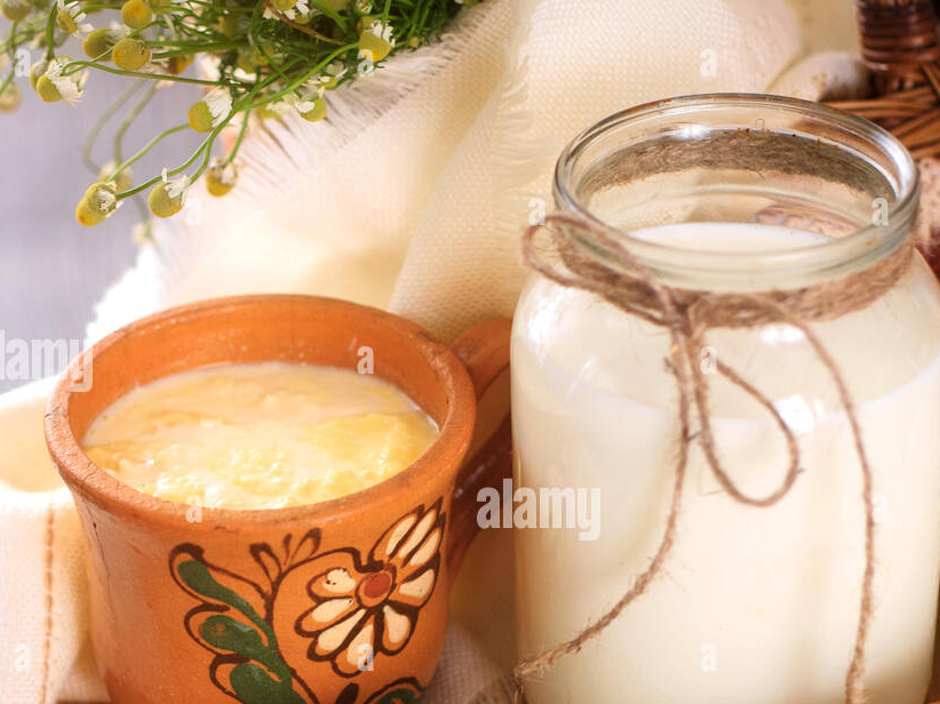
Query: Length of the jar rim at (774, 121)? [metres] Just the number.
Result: 0.083
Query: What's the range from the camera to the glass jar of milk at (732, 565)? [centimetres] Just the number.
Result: 53.4
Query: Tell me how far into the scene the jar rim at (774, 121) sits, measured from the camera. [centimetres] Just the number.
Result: 56.3
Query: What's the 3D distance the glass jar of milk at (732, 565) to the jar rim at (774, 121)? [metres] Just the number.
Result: 0.113
